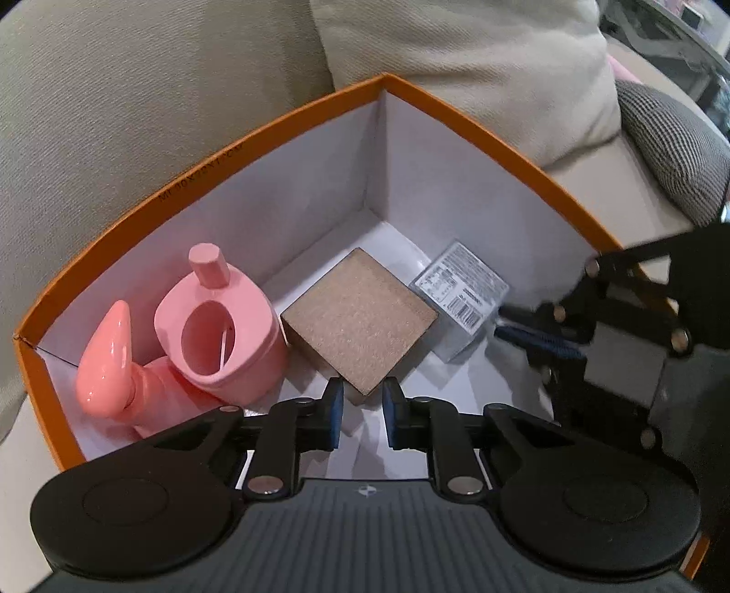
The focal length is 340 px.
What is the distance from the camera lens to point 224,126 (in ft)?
0.705

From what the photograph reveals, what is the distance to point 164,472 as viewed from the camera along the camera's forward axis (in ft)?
0.180

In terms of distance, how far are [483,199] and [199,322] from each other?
16.2 cm

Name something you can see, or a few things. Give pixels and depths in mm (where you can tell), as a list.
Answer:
- orange-rimmed white box (273, 132): 138 mm
- clear labelled cube (461, 292)
- pink cup holder (219, 328): 156 mm
- brown cardboard cube (360, 314): 177 mm
- checked grey cushion (675, 150)
- pink pump bottle (114, 351)

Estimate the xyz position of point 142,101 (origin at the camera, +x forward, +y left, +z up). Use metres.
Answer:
(0.161, 0.156, 0.135)

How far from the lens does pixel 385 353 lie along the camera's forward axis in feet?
0.554

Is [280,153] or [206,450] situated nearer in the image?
[206,450]

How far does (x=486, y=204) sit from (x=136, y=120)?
0.772 ft

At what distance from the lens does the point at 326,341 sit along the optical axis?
0.553 ft

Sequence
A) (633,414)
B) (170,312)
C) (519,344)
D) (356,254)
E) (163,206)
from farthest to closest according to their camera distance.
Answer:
(356,254)
(519,344)
(170,312)
(163,206)
(633,414)

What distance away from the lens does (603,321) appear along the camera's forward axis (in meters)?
0.114

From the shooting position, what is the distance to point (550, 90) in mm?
245

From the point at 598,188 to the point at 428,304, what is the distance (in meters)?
0.288

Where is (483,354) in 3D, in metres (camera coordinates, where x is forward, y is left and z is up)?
(0.218, -0.074, -0.036)

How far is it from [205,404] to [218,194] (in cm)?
10.7

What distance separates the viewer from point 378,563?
0.133 ft

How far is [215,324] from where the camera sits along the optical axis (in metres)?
0.154

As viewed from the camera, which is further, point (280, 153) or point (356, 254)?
point (356, 254)
